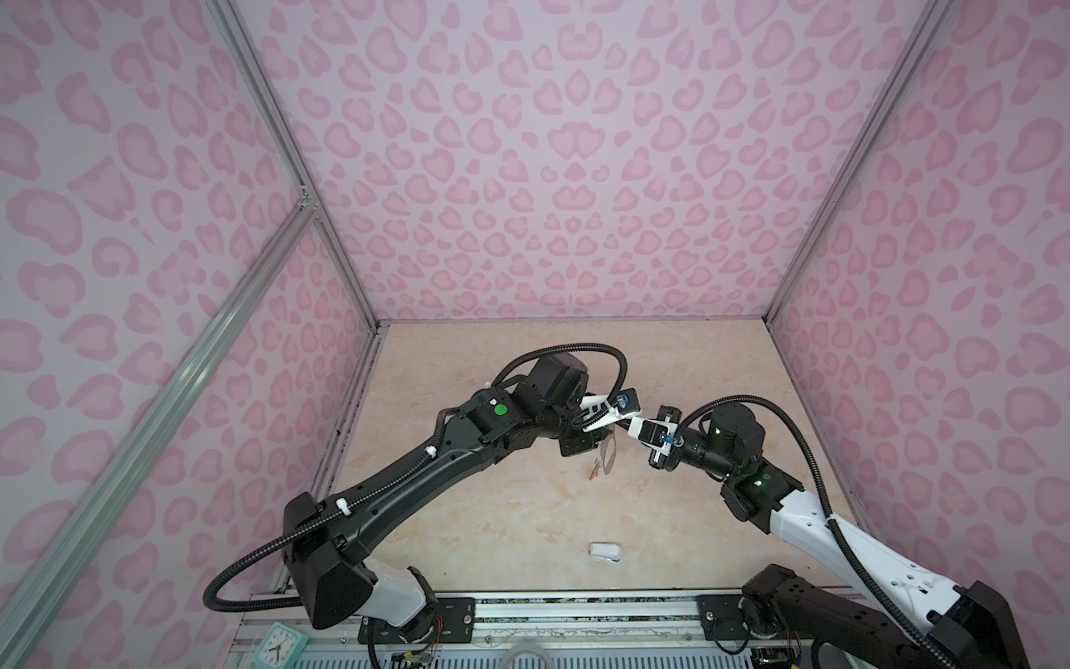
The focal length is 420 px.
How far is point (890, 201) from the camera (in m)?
0.835
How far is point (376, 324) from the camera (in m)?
1.239
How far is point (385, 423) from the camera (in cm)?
101.9
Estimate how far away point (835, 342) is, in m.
1.008
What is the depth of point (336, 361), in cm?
109.4
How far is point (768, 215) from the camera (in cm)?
101.1
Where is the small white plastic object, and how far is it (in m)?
(601, 551), 0.810 m
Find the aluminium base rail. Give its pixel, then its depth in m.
(721, 615), 0.748 m
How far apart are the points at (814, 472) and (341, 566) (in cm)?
56.1
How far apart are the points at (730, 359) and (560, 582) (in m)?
0.724
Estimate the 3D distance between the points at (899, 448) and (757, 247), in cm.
55.0
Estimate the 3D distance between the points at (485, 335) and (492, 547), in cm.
57.5
